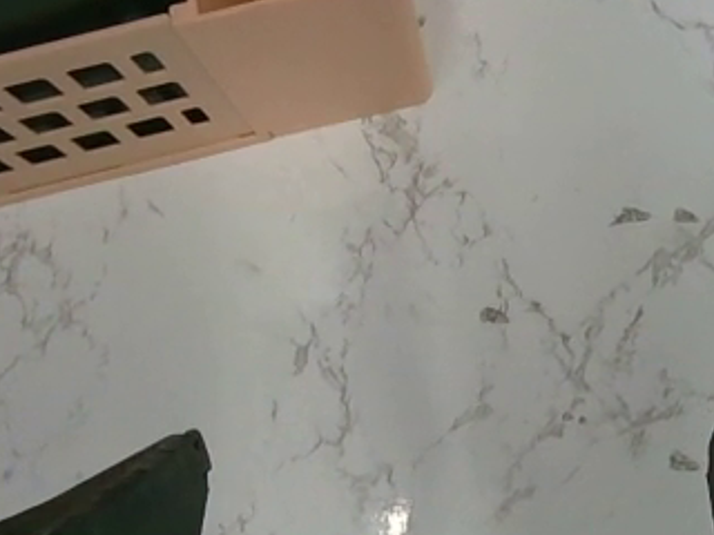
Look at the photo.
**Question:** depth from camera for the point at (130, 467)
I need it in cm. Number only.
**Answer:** 12.5

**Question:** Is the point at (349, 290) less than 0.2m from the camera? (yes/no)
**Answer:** no

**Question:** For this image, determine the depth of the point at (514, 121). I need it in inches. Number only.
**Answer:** 13.2

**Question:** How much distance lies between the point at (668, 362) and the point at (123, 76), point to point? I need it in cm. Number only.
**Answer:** 20.8

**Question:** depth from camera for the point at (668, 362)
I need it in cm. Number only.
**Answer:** 30.2

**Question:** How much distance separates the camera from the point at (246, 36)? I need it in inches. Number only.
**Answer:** 10.9

